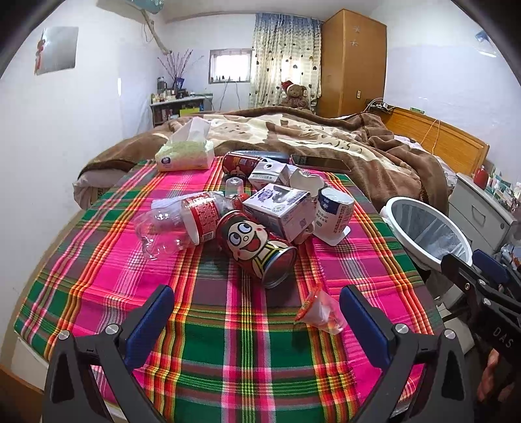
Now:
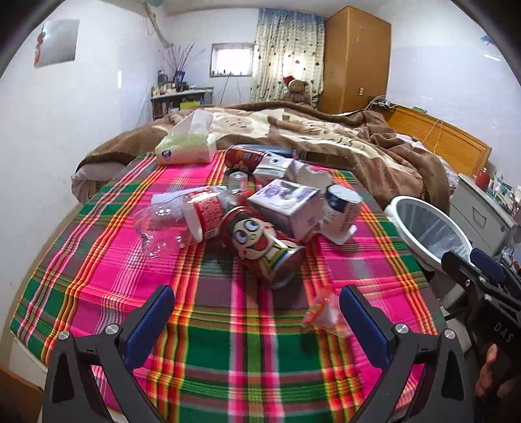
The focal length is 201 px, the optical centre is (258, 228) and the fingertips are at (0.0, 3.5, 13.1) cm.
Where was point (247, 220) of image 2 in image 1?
[241, 223]
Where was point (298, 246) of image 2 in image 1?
[289, 246]
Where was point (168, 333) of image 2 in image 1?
[166, 330]
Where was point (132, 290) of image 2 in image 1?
[133, 291]
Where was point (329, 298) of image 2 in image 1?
[318, 295]
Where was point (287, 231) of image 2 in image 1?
[278, 232]
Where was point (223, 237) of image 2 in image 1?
[219, 240]
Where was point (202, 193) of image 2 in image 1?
[199, 198]
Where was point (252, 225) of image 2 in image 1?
[246, 227]
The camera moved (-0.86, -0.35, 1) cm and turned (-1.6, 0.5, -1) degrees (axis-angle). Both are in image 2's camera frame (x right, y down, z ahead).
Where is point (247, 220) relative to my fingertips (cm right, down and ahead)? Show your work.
Same point in image 1: (241, 223)
Lens distortion: small
Corrected for the turn = (241, 223) rotated by (1.6, -0.5, 1) degrees = (239, 217)
Disparity in x = 239 − 247 = -8 px, too small to triangulate
Depth by eye ≈ 19.6 cm
Right of the camera = (x − centre x) × depth ÷ focal length = (247 − 258) × 19.6 ÷ 201 = -1.1 cm
Down from the camera = (y − centre y) × depth ÷ focal length = (220 − 228) × 19.6 ÷ 201 = -0.8 cm
From the fingertips = (right, down, depth) − fingertips = (-1.1, -0.8, 19.6) − (0.0, 3.5, 13.1) = (-1.1, -4.3, 6.5) cm
Between the fingers? no
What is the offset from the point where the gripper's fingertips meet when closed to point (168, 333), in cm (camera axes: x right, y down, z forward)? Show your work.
Same point in image 1: (166, 330)
Lens distortion: large, but it mostly cancels out here
Corrected for the turn = (166, 330) rotated by (1.6, -0.5, 1) degrees = (163, 322)
Disparity in y = 322 − 333 = -11 px
Pixels from centre = 322 − 228 = 94 px
Depth = (focal length × move down − pixels from centre × move ahead) ÷ disparity = (201 × (-0.35) − 94 × 1) ÷ (-11) = (-70.35 − 94) ÷ (-11) = -164.35 ÷ (-11) = 14.9 cm
Right of the camera ≈ -8.1 cm
Down from the camera ≈ 9.5 cm
From the fingertips = (right, down, depth) − fingertips = (-8.1, 9.5, 14.9) − (0.0, 3.5, 13.1) = (-8.1, 6.0, 1.8) cm
Between the fingers? no
